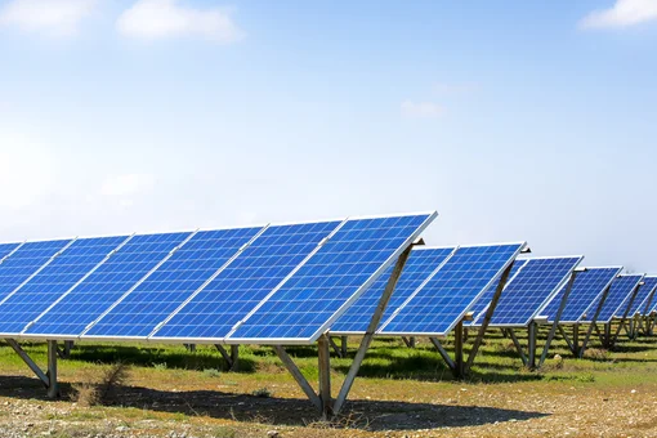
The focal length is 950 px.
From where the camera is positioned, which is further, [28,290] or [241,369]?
[241,369]

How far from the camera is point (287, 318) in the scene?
15491mm

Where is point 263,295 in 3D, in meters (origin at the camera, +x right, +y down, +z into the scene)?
(-1.14, 1.34, 16.59)

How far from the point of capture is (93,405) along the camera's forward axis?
59.6 feet

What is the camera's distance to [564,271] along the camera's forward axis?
32.7 m

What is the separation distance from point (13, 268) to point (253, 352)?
12.5 meters

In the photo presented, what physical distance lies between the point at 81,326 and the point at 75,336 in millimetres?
390

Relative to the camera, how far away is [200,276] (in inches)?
725

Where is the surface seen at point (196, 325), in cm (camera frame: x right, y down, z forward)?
(-228, 184, 1644)

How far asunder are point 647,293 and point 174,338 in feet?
141

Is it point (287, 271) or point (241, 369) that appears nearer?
point (287, 271)

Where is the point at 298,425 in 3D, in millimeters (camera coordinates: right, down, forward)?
(-501, 3417, 15745)

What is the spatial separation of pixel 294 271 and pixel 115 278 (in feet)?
16.5

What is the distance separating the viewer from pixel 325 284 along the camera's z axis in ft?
52.8

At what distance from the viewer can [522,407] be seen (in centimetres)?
1856

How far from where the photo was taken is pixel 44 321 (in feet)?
63.5

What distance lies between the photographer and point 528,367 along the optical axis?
28869mm

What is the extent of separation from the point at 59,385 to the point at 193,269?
18.3ft

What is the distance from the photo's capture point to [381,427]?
15.7 metres

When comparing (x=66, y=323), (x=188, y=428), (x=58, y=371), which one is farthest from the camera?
(x=58, y=371)

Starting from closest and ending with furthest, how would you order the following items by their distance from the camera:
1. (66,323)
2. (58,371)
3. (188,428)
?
(188,428)
(66,323)
(58,371)

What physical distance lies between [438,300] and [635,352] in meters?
18.6
